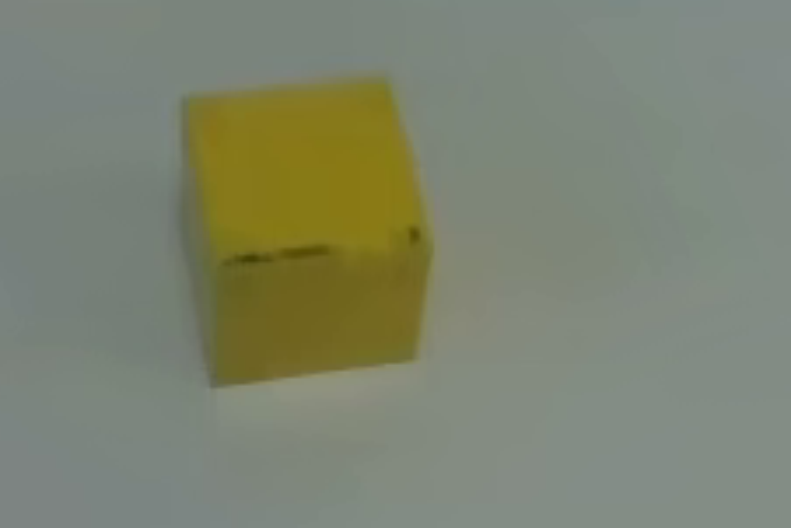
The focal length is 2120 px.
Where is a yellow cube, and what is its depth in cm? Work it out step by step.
Location: (302, 204)
Opposite edges: (289, 90), (326, 368)
Size in the image = √((326 − 289)² + (368 − 90)²) = 280 px
Actual size ≈ 5.2 cm
Depth = focal length × actual size / size in the image = 2120 × 5.2 / 280 = 39.4 cm
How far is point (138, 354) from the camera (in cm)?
40.1
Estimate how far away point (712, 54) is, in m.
0.45
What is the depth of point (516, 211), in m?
0.42
